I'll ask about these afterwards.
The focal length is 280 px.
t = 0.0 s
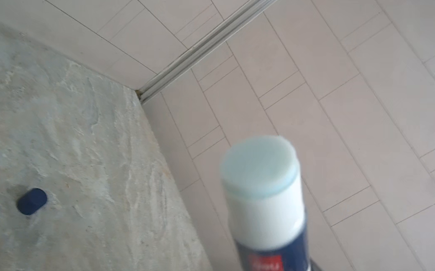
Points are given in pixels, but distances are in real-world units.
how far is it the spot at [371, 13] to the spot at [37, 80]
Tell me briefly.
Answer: About 76.8 cm, straight-line.
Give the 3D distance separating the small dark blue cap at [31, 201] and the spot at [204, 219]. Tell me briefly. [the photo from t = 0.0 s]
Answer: Estimated: 49.5 cm.
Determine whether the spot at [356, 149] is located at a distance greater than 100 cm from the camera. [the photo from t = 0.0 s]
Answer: no
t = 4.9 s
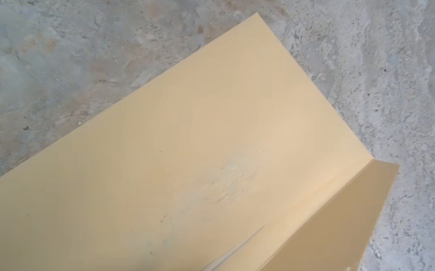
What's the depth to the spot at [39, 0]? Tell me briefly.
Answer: I'd say 17.2 cm.
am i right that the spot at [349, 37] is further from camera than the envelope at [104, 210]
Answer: yes
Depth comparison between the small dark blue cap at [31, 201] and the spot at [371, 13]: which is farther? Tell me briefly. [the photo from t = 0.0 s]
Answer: That would be the spot at [371, 13].
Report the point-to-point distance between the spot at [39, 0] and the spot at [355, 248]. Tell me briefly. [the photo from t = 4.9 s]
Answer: Straight line: 22.1 cm.
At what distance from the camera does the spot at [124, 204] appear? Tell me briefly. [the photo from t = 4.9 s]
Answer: It's 14.1 cm away.
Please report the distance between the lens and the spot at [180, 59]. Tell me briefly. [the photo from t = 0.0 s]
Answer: It's about 87.4 cm away.
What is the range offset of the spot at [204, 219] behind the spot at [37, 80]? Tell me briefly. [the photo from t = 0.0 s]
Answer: The spot at [204, 219] is 26.1 cm farther back.
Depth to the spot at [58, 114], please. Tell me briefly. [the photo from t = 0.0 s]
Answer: 53.0 cm.
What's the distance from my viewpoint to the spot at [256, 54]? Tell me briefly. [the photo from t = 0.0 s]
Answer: Around 80.9 cm.
